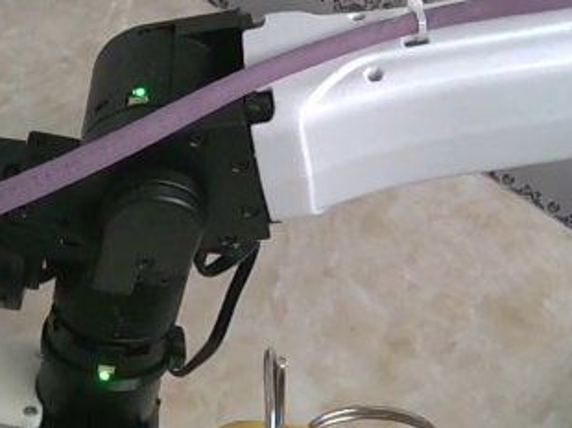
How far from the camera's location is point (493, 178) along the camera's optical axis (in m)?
0.858

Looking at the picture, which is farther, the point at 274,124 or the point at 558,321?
the point at 558,321

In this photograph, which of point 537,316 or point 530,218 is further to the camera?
point 530,218

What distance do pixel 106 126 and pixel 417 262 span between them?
46.3 centimetres

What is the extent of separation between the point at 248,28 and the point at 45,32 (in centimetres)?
53.1

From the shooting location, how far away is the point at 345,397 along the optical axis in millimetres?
544

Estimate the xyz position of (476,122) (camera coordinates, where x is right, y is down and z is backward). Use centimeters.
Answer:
(6.4, -3.1, -24.6)

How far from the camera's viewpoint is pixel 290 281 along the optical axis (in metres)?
0.604

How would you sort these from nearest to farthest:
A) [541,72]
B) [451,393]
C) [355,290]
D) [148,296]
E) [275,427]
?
[275,427] → [541,72] → [148,296] → [451,393] → [355,290]

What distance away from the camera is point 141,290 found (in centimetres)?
28.4

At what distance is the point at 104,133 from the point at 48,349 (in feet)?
0.390

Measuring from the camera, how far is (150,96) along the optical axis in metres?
0.248

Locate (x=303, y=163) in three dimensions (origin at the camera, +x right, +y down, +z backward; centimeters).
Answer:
(0.6, -1.7, -24.6)

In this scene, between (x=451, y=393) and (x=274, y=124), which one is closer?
(x=274, y=124)

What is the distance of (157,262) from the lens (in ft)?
0.837

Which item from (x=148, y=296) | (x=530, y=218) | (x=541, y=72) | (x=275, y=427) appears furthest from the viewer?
(x=530, y=218)

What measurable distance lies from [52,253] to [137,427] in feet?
0.354

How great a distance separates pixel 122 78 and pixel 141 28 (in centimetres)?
3.0

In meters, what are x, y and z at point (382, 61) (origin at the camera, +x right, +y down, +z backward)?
(0.032, -0.050, -0.241)

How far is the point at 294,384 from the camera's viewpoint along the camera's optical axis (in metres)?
0.538

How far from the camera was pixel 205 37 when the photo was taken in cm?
26.9

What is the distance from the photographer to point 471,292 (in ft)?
2.165

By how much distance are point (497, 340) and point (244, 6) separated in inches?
20.92
